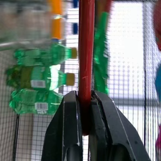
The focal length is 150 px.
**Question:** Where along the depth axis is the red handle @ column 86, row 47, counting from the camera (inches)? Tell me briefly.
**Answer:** Measured from the camera, the red handle @ column 86, row 47 is 3.1 in away.

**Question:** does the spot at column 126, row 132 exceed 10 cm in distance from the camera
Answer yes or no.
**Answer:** no

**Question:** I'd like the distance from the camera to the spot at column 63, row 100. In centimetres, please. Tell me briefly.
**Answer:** The camera is separated from the spot at column 63, row 100 by 8.1 cm.

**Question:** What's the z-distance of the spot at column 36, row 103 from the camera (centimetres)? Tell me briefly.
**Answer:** The camera is separated from the spot at column 36, row 103 by 35.2 cm.

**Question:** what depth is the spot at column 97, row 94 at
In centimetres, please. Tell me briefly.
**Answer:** The spot at column 97, row 94 is at a depth of 8.9 cm.

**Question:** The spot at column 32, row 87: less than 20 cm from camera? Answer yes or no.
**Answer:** no

